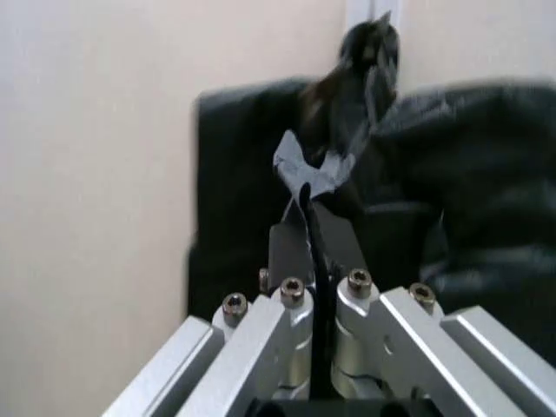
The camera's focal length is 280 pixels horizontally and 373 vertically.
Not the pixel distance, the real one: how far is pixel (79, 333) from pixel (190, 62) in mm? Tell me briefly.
Looks like 322 mm.
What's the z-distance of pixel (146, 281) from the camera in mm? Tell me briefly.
I'd say 359 mm.
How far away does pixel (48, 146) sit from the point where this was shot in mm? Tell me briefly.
The depth is 413 mm.
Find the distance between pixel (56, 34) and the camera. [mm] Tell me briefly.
407 mm or so.
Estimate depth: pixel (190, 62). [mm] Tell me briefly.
Depth: 345 mm.
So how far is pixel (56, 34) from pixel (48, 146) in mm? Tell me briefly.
Close to 122 mm.
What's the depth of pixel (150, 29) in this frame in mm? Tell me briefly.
It's about 362 mm away.
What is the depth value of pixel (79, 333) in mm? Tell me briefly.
399 mm from the camera.
